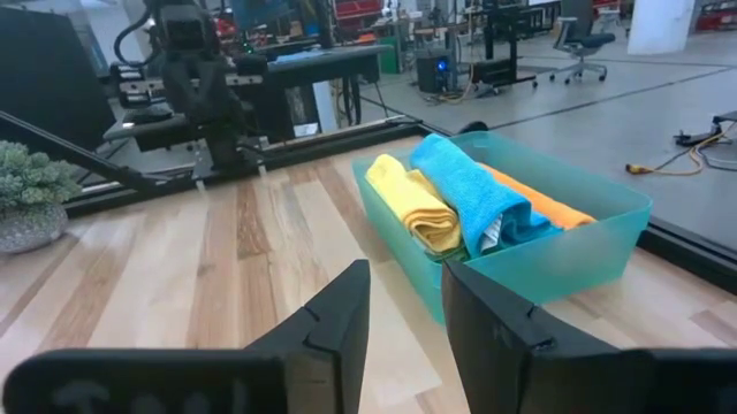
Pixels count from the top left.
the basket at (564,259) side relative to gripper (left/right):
right
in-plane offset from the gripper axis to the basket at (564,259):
right: 13.1 cm, down: 7.5 cm
